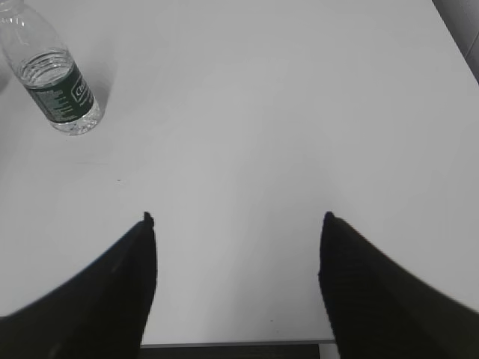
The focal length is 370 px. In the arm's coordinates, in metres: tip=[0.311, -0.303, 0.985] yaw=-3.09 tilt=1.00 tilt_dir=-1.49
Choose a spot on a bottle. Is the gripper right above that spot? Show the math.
Bottle: pixel (56, 82)
Spot straight below the gripper: (248, 341)
Error right in the picture ≈ -0.195 m
Error up in the picture ≈ 0.246 m
Picture right, in the arm's axes = (cos(yaw), sin(yaw)) = (cos(-3.09), sin(-3.09)) = (-0.999, -0.052)
Picture up, in the arm's axes = (-sin(yaw), cos(yaw)) = (0.052, -0.999)
Move = error right × picture right + error up × picture up = -0.195 × (-0.999, -0.052) + 0.246 × (0.052, -0.999) = (0.208, -0.236) m
Target = tip + move = (0.311, -0.303) + (0.208, -0.236) = (0.519, -0.539) m
Length of the move = √(0.208² + (-0.236)²) = 0.315 m
Lined up (within 0.02 m)? 0.315 ≥ 0.02, so no
